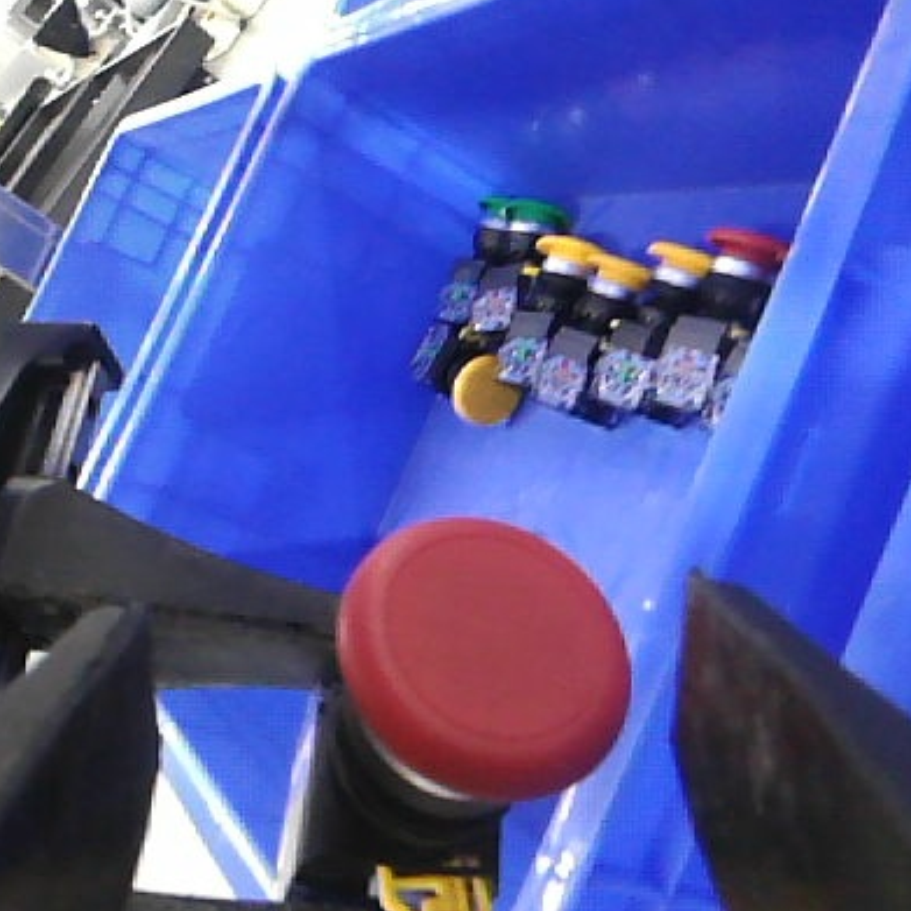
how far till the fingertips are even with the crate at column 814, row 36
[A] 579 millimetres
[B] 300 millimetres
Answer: [B]
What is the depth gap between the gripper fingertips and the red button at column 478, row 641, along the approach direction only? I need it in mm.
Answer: 21 millimetres
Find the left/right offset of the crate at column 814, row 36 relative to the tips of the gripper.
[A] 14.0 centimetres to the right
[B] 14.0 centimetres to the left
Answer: [A]
